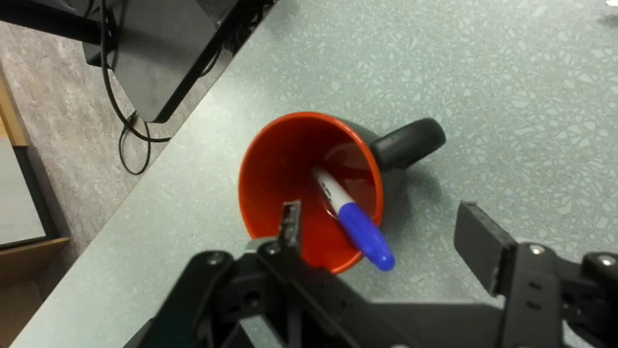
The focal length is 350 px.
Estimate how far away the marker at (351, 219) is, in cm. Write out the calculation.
True size: about 1.2 cm
Endpoints: (343, 227), (362, 210)
Size in pixels = sqrt((362 - 343)^2 + (227 - 210)^2) = 25 px
Depth = focal length * true size / size in pixels = 350 * 1.2 / 25 = 16.8 cm
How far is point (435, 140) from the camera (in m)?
0.180
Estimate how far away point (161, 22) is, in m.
0.342
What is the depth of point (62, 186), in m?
1.858
